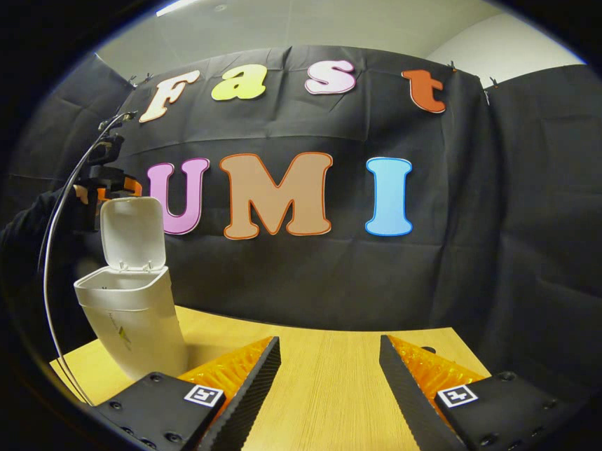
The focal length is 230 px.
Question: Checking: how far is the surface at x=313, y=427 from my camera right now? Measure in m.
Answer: 0.254 metres

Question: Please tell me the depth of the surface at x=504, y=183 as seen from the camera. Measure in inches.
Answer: 25.4 inches

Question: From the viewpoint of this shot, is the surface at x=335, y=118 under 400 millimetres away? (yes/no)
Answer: No

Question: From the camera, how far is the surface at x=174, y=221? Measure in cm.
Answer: 78.6 centimetres

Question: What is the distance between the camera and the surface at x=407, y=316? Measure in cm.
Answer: 69.1 centimetres

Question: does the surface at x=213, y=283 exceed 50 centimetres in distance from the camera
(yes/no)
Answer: Yes

